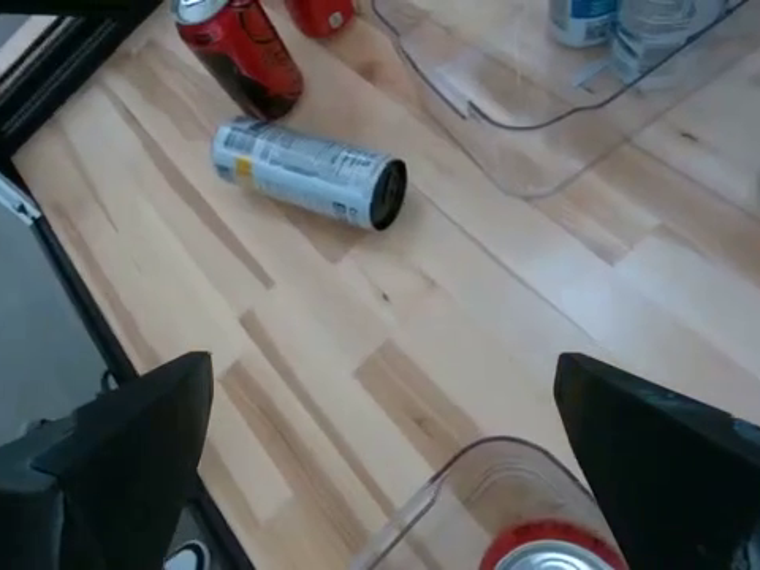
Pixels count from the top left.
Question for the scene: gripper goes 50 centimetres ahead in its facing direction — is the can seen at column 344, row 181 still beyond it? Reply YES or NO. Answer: NO.
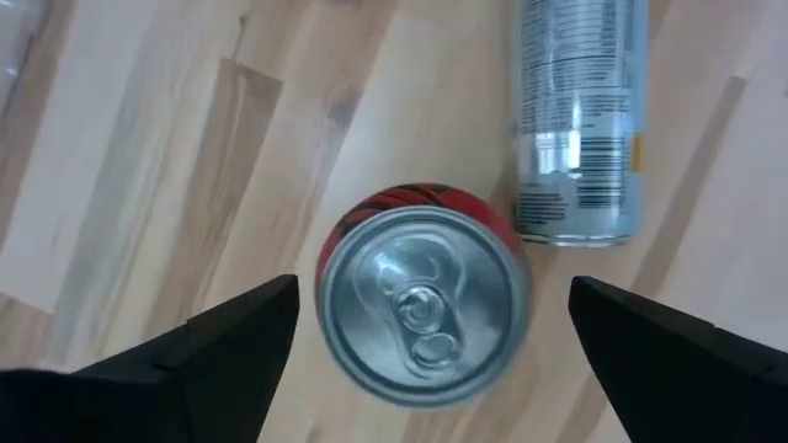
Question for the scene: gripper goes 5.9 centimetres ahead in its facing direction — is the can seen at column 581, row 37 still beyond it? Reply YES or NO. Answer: YES.
